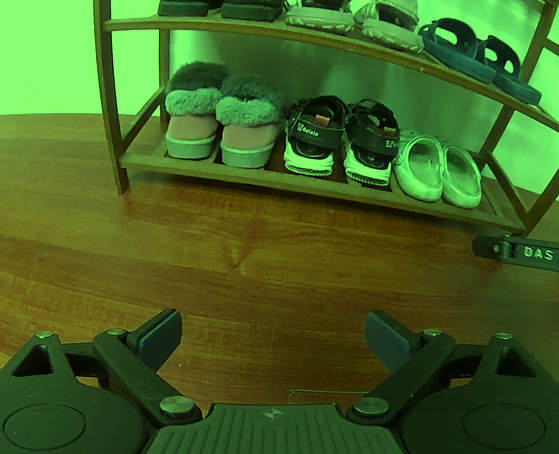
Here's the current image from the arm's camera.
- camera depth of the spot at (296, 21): 30.4 cm.
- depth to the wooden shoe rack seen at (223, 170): 42.8 cm.
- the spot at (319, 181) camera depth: 44.3 cm.
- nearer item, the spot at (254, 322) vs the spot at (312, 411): The spot at (312, 411).
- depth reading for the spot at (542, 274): 47.2 cm.
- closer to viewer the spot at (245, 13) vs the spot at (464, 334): The spot at (245, 13).
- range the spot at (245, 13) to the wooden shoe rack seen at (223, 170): 20.5 cm.
